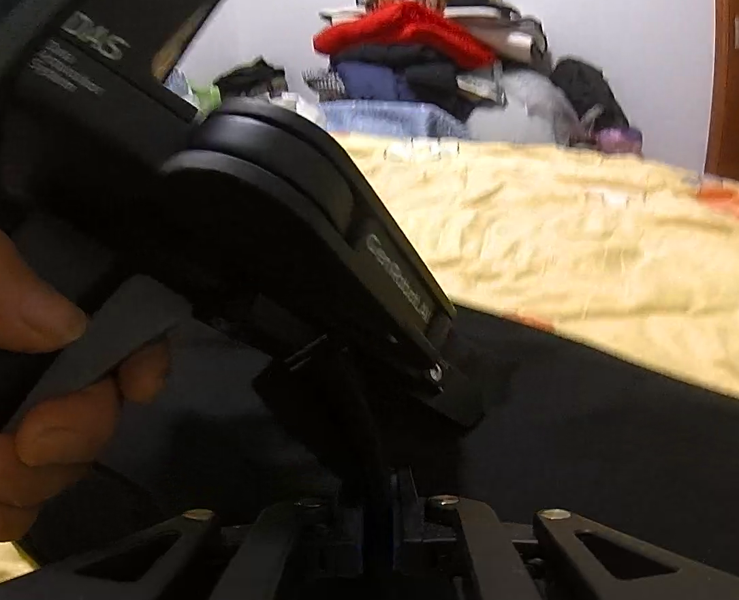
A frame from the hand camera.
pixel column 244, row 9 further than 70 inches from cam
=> yes
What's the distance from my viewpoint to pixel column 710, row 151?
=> 73.6 inches
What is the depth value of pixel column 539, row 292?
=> 11.2 inches
